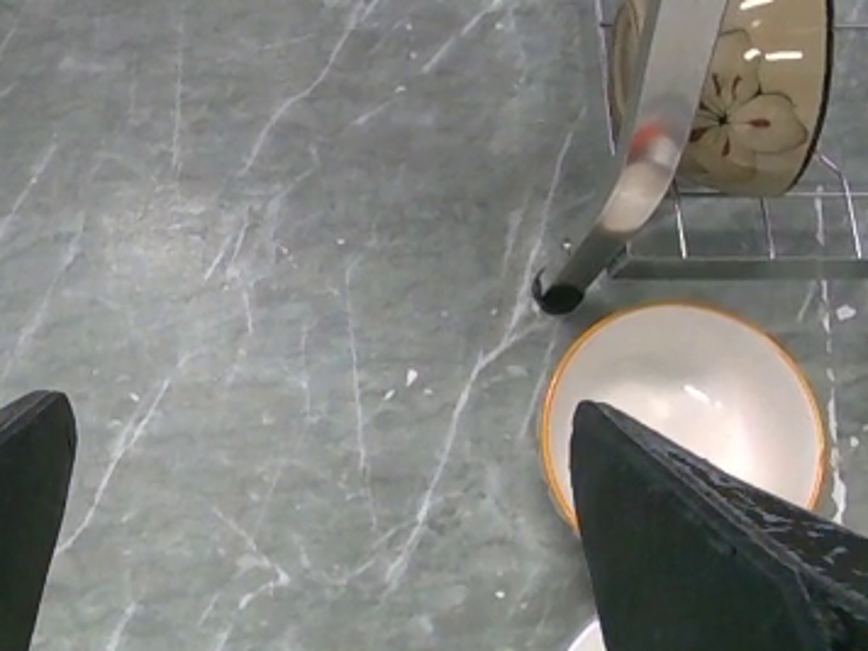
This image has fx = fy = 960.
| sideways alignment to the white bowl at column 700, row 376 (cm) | right: 16 |
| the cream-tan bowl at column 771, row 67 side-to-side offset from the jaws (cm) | right: 15 |
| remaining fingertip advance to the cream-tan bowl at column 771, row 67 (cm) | 20 |
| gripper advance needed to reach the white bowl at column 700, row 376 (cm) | 16 |
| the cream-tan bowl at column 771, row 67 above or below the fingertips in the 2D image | above |
